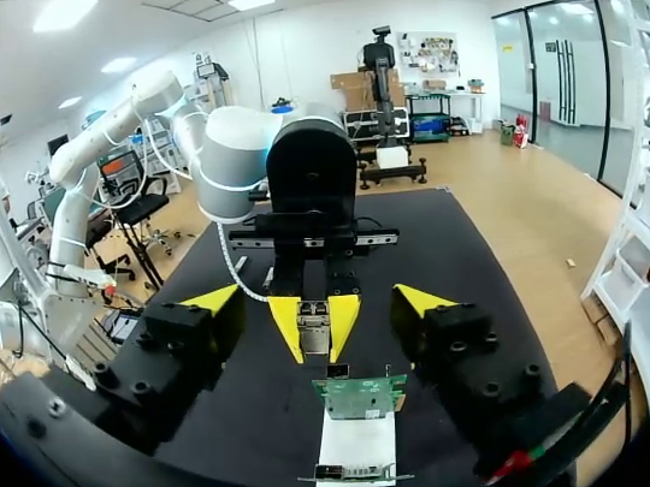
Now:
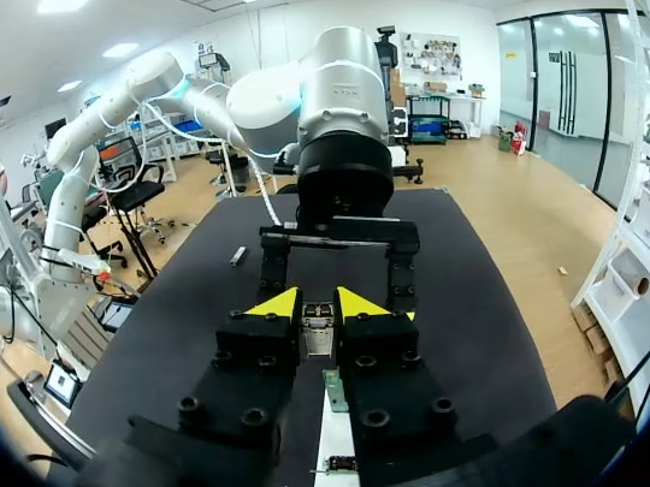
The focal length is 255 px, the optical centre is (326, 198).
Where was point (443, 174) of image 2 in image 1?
[446, 172]
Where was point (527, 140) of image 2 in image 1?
[529, 132]
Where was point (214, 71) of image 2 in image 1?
[213, 81]
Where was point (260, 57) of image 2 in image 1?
[258, 65]
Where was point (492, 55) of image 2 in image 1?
[489, 49]
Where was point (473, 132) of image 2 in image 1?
[475, 128]
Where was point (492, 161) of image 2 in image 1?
[495, 156]
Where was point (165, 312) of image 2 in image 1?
hidden
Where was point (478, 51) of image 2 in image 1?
[475, 45]
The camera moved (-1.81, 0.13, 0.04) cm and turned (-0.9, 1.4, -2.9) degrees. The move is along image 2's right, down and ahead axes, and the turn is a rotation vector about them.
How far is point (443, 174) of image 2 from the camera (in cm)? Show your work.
In image 1: (446, 172)
Lens distortion: too large to triangulate
Estimated depth ≈ 251.8 cm
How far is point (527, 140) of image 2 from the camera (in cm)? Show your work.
In image 1: (529, 132)
Lens distortion: too large to triangulate
Estimated depth ≈ 316.7 cm
